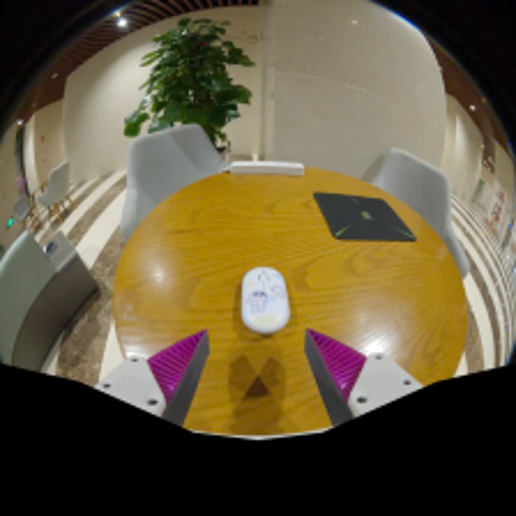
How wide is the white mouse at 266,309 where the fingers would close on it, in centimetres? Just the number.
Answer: 5.5
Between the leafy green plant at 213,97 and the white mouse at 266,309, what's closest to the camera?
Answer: white mouse
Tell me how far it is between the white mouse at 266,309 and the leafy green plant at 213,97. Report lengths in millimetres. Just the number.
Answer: 1655
